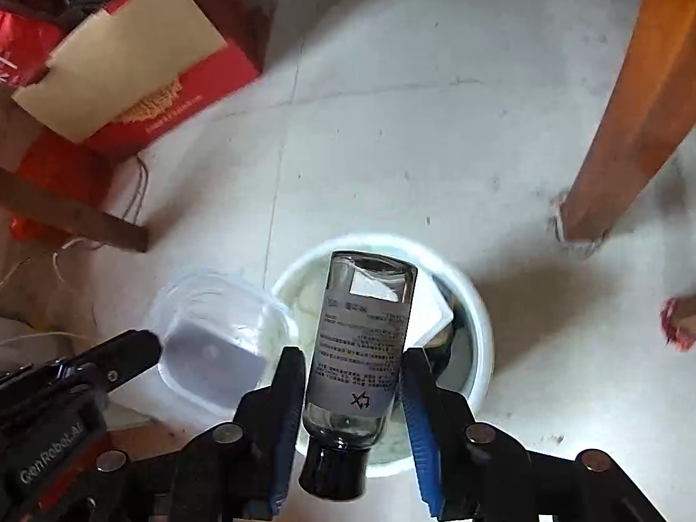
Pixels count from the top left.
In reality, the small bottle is 2.5 centimeters wide.
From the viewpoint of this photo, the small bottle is 10.9 centimeters away.
